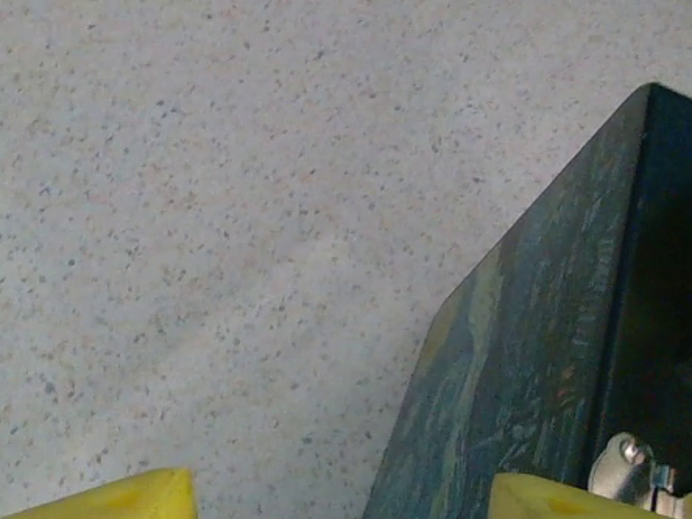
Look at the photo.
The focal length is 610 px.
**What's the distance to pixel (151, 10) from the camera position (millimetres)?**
380 millimetres

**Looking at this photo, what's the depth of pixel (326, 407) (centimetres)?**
28.8 centimetres

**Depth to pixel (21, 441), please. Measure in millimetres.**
252 millimetres

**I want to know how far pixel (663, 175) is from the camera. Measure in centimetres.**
16.2 centimetres

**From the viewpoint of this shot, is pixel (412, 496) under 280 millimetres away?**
Yes

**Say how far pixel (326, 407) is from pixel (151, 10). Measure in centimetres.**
26.9 centimetres

